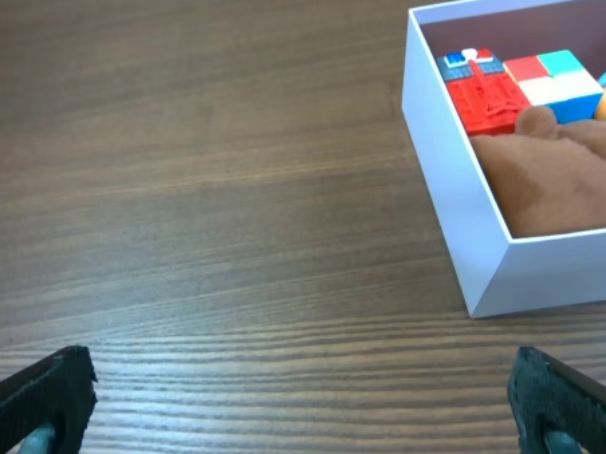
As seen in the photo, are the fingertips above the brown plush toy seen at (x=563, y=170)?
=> No.
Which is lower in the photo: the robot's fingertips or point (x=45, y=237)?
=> The robot's fingertips are lower in the photo.
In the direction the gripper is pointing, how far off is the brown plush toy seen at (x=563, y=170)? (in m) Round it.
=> 0.14 meters ahead.
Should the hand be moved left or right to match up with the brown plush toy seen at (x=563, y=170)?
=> That's right.
